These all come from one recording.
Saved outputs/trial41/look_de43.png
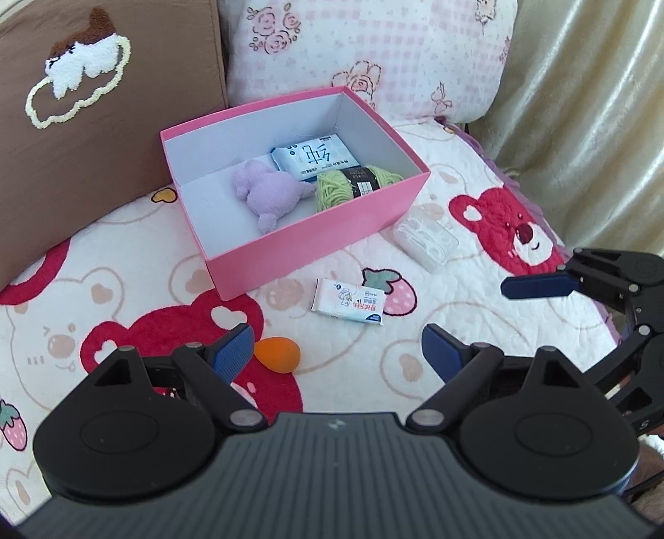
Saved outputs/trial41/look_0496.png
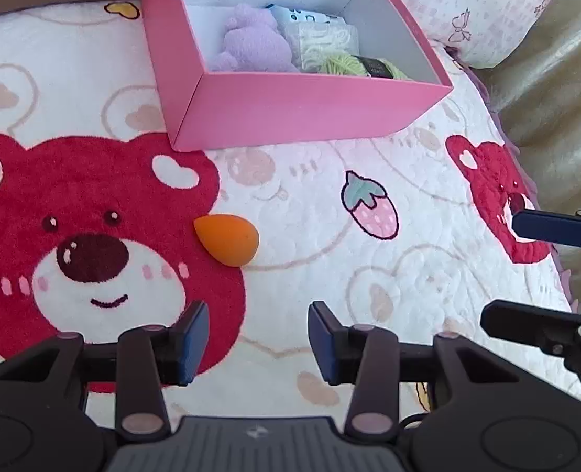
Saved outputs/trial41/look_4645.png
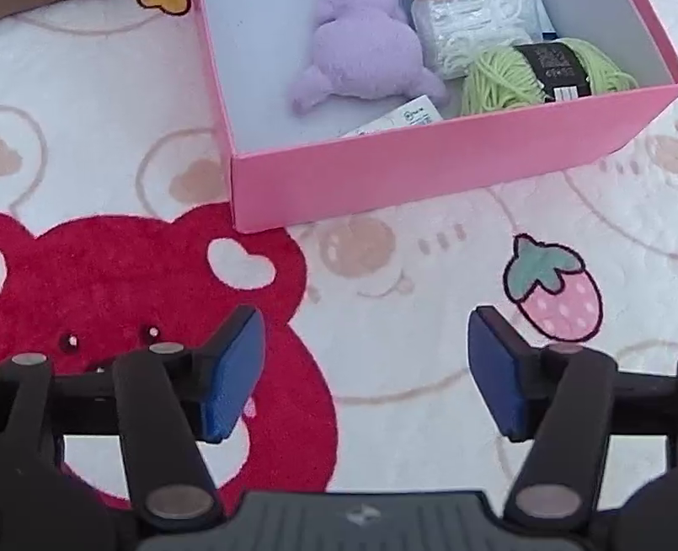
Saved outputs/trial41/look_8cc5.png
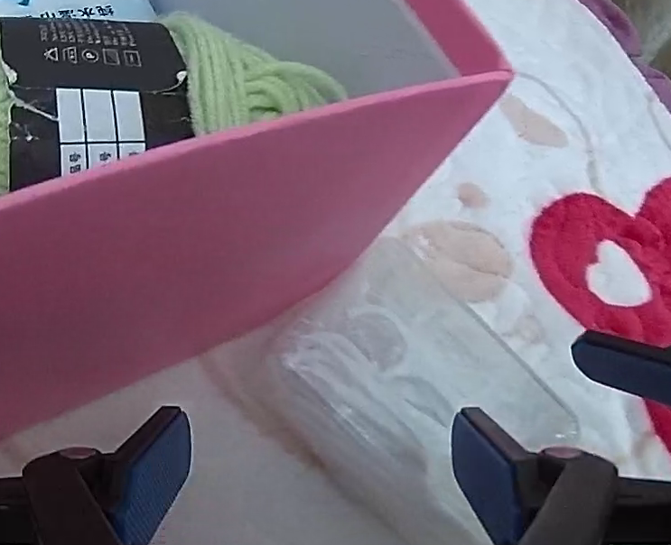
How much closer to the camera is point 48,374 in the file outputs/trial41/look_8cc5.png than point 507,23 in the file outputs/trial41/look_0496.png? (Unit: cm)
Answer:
45.5
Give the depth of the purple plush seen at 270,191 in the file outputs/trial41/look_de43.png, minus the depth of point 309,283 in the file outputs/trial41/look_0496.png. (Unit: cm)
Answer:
5.3
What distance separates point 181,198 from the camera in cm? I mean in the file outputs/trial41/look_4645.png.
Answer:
38.6
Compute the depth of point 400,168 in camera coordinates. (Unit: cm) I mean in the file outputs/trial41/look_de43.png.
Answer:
41.8
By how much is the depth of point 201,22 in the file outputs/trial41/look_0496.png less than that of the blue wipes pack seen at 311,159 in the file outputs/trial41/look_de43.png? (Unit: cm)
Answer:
7.2
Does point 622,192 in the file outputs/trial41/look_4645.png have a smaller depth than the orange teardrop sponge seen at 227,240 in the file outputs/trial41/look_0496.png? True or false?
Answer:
False
